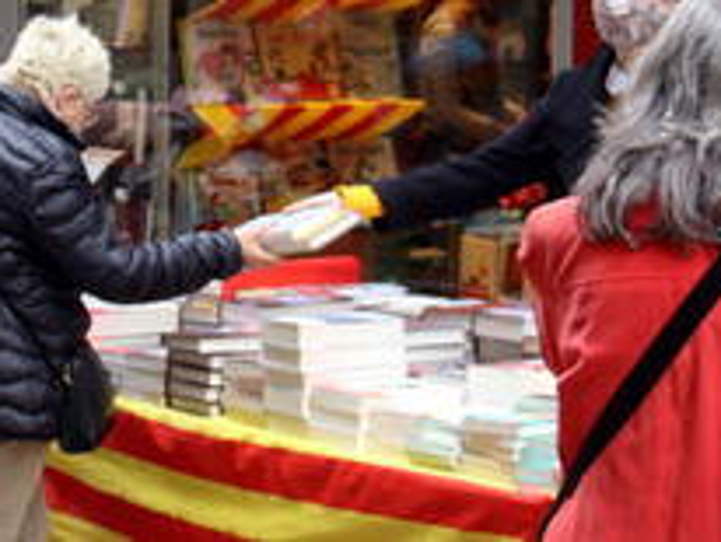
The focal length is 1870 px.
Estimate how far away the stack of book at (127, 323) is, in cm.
389.0
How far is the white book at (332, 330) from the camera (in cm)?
337.7
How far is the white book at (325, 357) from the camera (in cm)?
338.5
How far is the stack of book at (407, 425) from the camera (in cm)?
318.8
